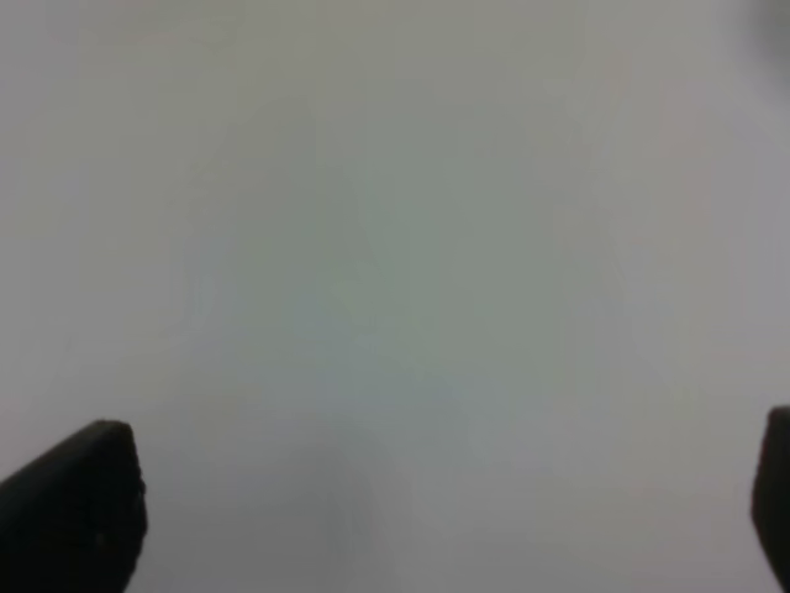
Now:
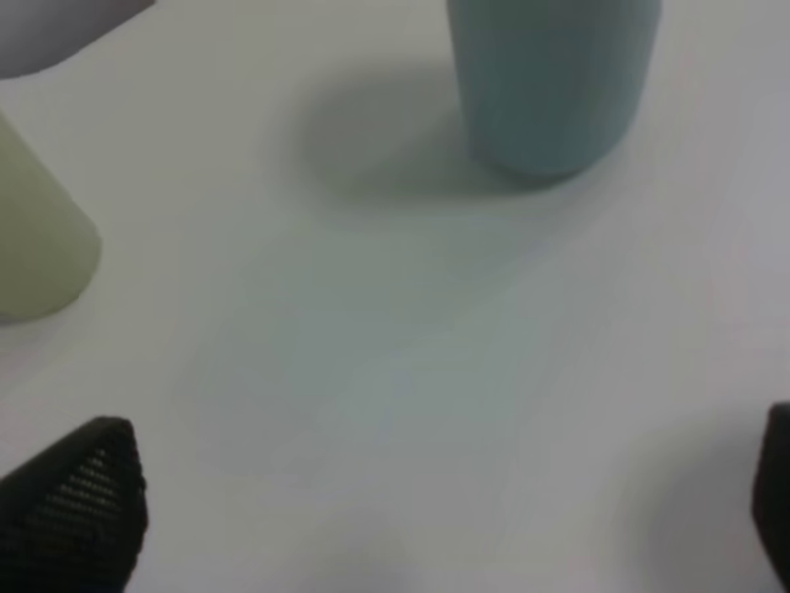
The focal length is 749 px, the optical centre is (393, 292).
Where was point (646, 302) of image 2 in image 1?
out of view
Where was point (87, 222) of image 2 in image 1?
out of view
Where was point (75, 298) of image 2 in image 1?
out of view
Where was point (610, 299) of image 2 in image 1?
out of view
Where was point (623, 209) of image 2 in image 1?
out of view
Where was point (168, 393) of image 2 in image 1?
out of view
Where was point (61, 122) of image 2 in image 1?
out of view
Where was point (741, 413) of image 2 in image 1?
out of view
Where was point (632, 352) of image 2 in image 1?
out of view
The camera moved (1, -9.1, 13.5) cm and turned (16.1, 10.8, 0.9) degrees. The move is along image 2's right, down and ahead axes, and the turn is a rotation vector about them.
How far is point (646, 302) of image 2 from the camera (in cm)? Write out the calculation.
In image 1: out of view, so can't triangulate
Depth ≈ 19.6 cm
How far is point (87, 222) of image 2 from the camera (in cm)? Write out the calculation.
In image 1: out of view, so can't triangulate
Depth ≈ 22.8 cm
